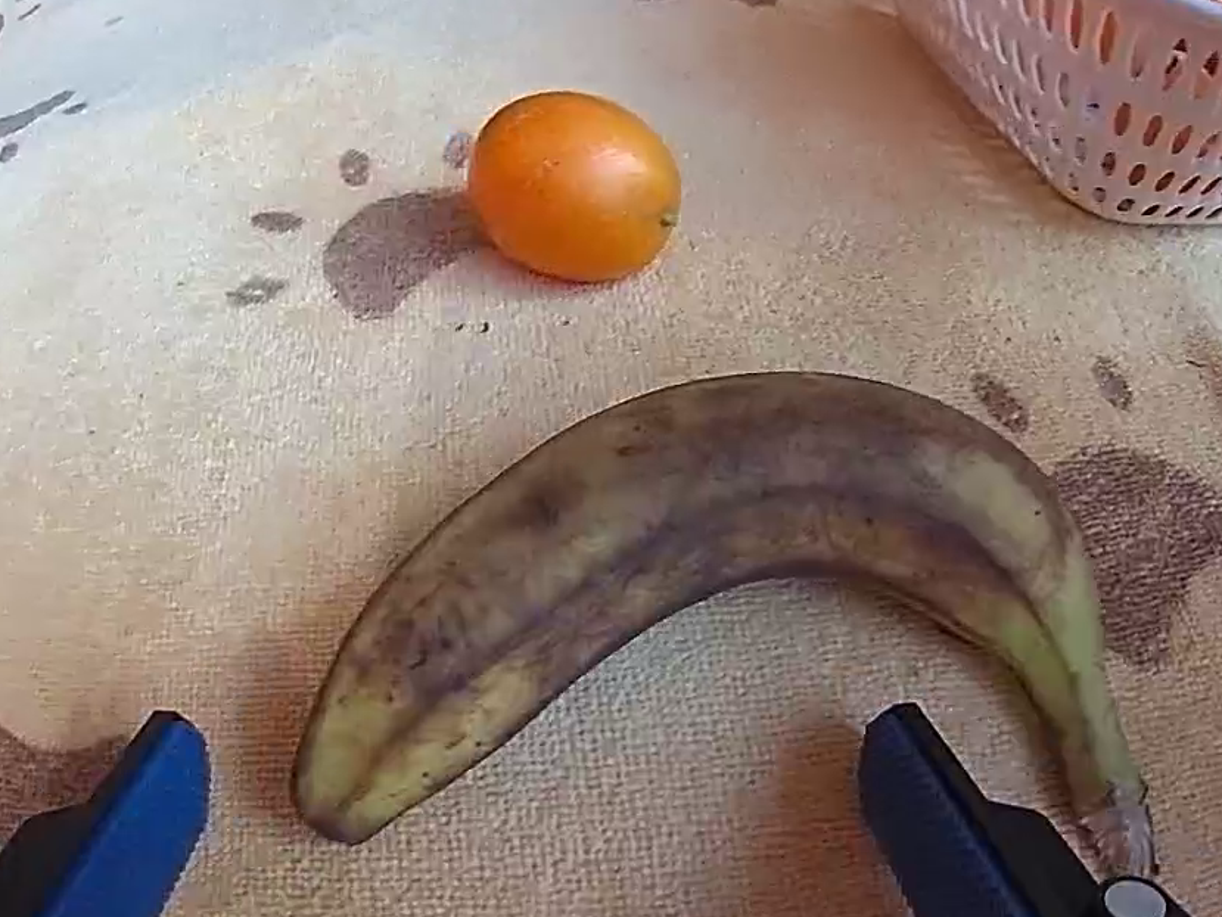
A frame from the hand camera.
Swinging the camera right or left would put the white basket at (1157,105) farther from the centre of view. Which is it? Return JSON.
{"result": "left"}
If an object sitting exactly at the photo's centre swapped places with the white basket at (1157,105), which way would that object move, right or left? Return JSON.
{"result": "right"}
